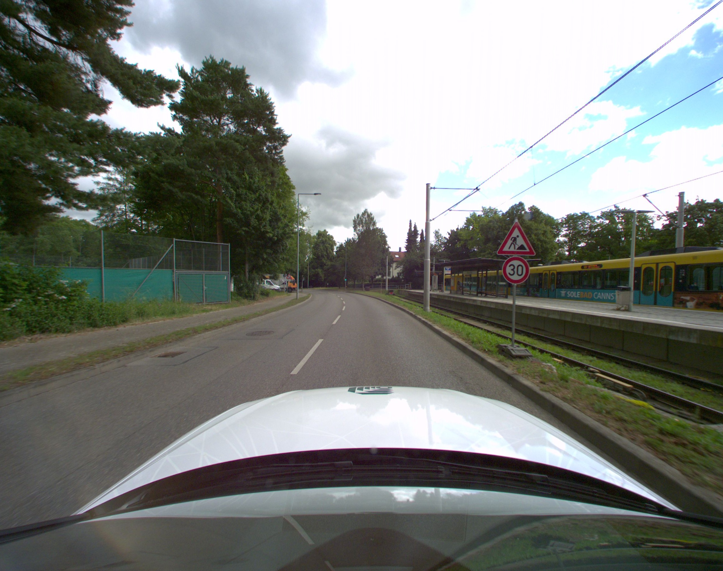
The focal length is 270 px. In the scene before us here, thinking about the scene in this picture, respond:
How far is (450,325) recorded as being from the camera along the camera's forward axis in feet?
29.6

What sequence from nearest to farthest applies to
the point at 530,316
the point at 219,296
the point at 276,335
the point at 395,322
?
the point at 276,335 < the point at 395,322 < the point at 530,316 < the point at 219,296

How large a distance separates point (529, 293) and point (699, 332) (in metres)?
17.6

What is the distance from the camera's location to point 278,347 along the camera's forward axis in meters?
6.78

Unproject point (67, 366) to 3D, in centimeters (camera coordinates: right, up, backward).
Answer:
(-513, -140, -465)

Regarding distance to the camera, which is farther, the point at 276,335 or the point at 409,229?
the point at 409,229

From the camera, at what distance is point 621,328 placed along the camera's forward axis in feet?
26.0

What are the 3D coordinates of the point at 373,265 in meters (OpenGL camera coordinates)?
(1.25, 3.28, -49.95)

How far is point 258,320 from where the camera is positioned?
1192 cm

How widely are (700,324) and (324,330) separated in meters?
9.98

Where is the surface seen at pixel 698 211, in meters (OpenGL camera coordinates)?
(52.56, 11.32, -42.81)

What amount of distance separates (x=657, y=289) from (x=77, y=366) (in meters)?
23.9

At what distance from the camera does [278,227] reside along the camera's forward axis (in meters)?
19.9

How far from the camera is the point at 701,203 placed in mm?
43326

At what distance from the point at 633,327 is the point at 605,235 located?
63.9 metres

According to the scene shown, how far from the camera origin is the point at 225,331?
9.07m

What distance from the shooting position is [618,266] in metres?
15.0

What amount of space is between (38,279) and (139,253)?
44.3 metres

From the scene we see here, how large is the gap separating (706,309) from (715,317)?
3.62m

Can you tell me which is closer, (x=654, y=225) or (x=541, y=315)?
(x=541, y=315)

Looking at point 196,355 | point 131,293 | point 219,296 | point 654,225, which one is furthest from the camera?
point 654,225

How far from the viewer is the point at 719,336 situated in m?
5.76

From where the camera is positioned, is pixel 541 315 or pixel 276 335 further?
pixel 541 315
